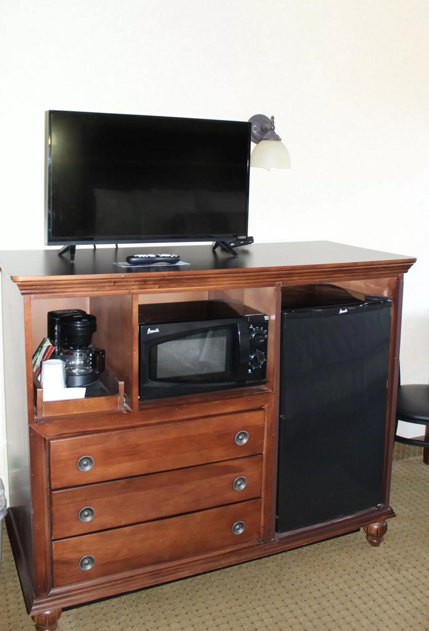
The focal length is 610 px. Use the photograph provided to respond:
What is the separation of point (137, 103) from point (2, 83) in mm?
467

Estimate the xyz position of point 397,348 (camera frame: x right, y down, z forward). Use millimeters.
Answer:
(674, 121, 2270)

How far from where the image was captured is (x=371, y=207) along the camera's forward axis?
2824mm

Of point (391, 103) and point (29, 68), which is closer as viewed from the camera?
point (29, 68)

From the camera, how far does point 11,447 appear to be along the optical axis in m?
2.16

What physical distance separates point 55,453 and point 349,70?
198 centimetres

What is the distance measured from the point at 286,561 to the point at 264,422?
1.91 feet

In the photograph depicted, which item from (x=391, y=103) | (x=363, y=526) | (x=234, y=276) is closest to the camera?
(x=234, y=276)

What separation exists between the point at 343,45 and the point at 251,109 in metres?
0.52

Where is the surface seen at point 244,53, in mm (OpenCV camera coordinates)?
(115, -1018, 2393)

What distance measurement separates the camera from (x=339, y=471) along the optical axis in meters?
2.21

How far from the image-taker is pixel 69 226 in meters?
1.91

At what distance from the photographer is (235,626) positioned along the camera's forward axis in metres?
1.90

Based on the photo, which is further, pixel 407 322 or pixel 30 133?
pixel 407 322

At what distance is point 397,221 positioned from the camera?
9.49 feet

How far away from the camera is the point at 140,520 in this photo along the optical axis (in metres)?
1.89

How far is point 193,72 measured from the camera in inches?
91.3

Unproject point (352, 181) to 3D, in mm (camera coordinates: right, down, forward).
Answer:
(618, -601, 2756)

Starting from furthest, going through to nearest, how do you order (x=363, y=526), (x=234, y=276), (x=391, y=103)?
(x=391, y=103), (x=363, y=526), (x=234, y=276)

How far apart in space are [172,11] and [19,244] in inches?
39.7

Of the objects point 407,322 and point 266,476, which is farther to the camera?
point 407,322

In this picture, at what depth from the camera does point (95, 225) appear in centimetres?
195

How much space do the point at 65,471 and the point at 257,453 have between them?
2.10 ft
